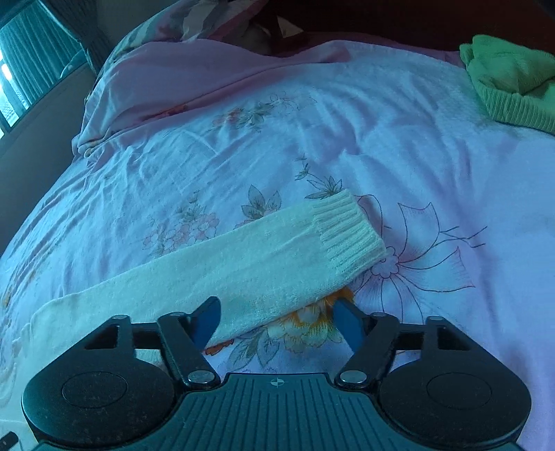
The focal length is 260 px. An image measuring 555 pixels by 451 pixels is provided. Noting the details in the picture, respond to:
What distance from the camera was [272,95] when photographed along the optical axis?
0.403 m

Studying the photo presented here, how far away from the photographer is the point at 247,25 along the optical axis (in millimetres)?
521

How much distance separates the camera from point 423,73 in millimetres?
307

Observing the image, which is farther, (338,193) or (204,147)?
(204,147)

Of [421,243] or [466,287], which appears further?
[421,243]

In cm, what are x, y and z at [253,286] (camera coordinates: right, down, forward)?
(-1.7, 3.3, 18.5)

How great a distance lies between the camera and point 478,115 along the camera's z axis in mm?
223

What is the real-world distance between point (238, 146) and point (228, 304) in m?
0.217

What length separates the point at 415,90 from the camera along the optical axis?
287 mm

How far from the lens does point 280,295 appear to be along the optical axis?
0.173 metres

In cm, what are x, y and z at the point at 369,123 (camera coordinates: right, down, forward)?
(10.8, -13.6, 26.9)

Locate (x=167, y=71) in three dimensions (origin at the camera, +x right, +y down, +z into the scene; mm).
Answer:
(-247, -374, 452)

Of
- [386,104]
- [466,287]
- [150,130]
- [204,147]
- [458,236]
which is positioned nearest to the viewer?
[466,287]

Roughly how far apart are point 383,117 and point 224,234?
0.229 meters

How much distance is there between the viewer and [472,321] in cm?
11.7

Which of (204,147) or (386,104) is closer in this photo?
(386,104)

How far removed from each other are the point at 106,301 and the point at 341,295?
227 millimetres

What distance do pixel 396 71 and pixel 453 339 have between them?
16.79 inches

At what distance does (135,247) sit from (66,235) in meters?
0.242

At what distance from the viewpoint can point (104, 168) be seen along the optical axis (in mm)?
472

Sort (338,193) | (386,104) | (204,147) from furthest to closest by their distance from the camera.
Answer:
(204,147), (386,104), (338,193)

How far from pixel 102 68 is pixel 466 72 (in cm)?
113.1

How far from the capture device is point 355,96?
0.317 m
